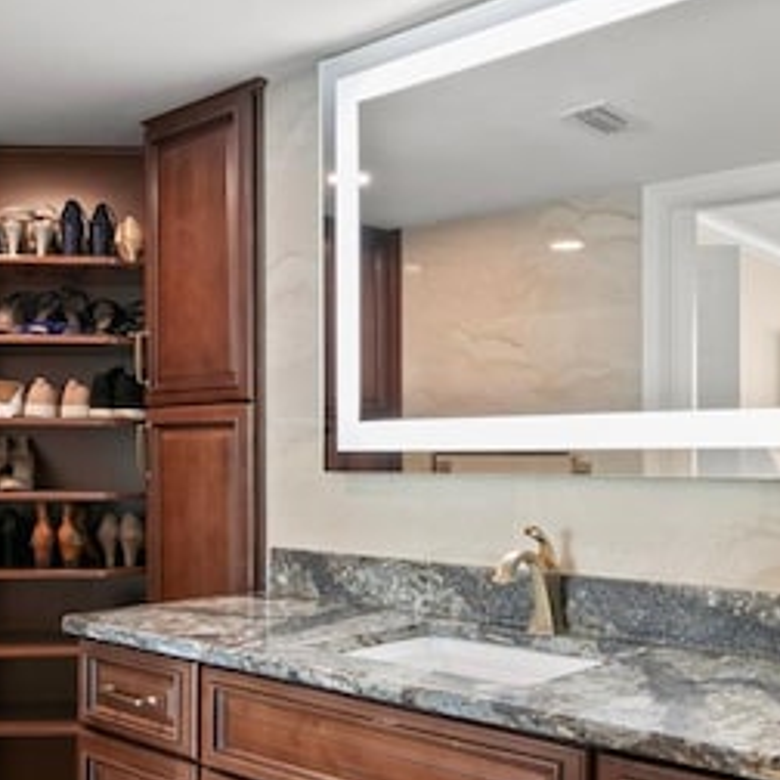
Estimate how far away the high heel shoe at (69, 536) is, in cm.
317.0
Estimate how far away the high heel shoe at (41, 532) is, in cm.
316.0
